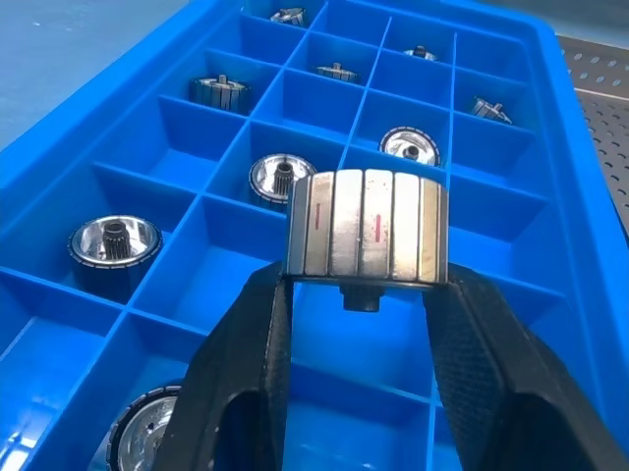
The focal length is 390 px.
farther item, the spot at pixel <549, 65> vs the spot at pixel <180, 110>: the spot at pixel <549, 65>
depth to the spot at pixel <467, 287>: 7.8 cm
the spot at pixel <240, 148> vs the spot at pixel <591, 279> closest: the spot at pixel <591, 279>
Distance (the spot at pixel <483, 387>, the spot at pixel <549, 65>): 25.0 cm
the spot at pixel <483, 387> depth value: 6.5 cm
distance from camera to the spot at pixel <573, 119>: 19.9 cm
